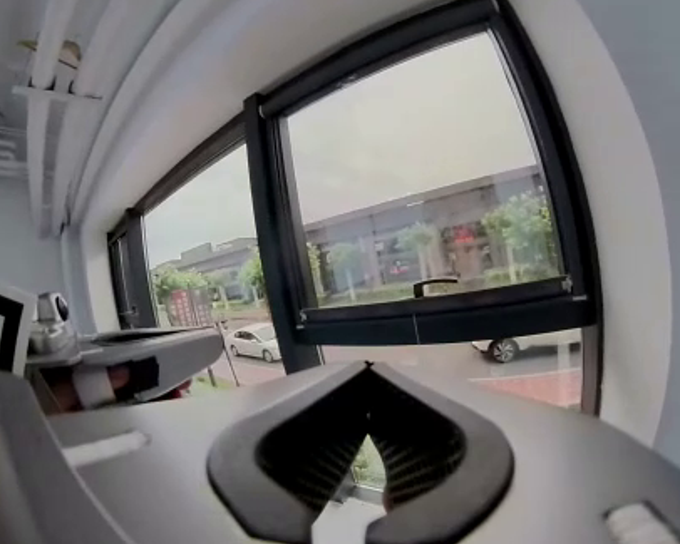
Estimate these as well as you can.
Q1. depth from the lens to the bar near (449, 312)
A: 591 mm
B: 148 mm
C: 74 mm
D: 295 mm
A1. A

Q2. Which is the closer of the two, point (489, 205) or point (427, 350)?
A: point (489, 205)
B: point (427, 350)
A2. A

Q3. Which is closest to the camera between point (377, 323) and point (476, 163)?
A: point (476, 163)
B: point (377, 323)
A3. A

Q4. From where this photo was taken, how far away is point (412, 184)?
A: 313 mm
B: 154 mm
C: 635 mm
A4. C

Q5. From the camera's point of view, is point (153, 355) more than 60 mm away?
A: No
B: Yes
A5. B

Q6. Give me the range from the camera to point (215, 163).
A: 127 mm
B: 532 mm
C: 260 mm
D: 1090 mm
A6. D

